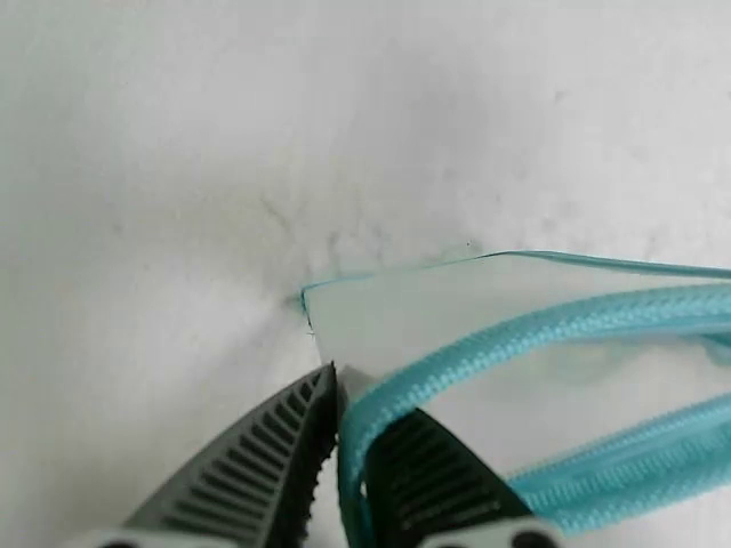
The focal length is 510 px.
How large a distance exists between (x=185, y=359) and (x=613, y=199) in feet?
0.88

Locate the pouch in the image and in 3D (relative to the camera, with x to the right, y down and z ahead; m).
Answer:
(515, 341), at (0.033, 0.015, 0.114)

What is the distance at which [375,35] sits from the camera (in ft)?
1.09

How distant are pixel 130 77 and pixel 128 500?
247 millimetres

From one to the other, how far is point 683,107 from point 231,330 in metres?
0.31

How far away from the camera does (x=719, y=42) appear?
13.15 inches

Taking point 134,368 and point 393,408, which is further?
point 134,368

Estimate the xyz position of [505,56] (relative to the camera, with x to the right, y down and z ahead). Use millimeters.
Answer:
(89, -139, 330)

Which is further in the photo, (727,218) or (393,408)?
(727,218)

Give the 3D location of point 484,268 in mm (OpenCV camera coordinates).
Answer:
(68, -3, 293)

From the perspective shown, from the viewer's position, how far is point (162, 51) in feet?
1.07

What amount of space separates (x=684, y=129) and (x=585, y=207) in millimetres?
84

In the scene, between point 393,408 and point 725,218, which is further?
point 725,218

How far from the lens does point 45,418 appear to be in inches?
11.07

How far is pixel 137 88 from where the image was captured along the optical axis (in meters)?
0.32

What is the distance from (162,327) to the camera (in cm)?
29.2

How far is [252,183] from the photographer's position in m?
0.31

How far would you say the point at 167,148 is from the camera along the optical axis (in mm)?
312
